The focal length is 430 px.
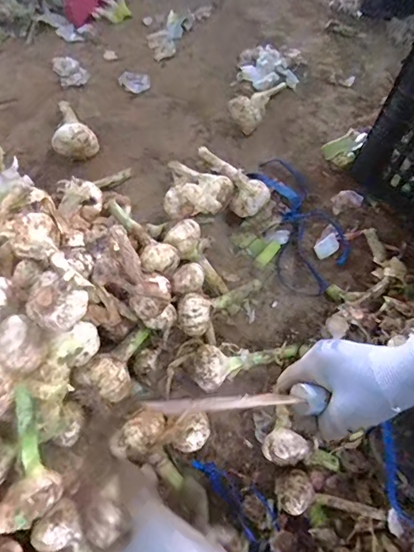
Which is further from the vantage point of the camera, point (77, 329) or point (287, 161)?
point (287, 161)

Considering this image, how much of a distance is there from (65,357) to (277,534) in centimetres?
28.1

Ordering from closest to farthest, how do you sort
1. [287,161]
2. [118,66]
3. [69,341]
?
[69,341] < [287,161] < [118,66]

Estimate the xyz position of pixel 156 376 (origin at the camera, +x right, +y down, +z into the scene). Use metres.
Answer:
(-0.062, 0.121, 0.520)

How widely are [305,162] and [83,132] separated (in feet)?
1.057

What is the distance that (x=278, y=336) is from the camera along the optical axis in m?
0.546

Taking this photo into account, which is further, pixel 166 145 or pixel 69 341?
pixel 166 145

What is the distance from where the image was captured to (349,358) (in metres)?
0.363

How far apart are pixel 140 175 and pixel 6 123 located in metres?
0.229

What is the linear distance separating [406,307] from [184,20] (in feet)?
1.964

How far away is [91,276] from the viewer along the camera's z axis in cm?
44.5

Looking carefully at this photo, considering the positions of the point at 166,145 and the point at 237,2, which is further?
the point at 237,2

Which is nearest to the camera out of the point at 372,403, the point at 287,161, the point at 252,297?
the point at 372,403

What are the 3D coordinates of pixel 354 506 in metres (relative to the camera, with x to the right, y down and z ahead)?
(0.151, 0.237, 0.448)

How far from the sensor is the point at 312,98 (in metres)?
0.695

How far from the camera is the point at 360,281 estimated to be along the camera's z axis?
1.885ft

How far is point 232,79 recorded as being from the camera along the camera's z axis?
689mm

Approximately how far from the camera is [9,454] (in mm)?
422

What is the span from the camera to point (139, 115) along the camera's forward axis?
0.676m

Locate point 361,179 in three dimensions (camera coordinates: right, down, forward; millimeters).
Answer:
(219, -137, 613)

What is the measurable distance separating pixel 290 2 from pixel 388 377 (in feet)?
2.280

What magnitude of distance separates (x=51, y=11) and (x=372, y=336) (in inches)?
29.57

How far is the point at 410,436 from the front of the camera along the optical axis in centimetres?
44.5
